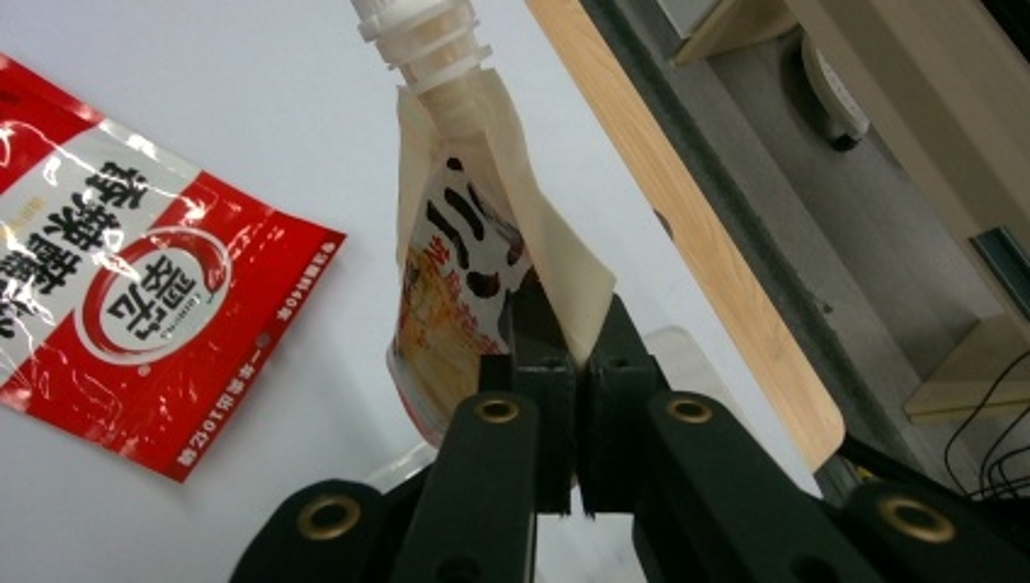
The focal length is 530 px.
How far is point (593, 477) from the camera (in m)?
0.081
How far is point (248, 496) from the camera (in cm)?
27.6
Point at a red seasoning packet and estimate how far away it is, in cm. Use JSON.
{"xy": [159, 273], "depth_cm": 29.4}
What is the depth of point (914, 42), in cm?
107.9
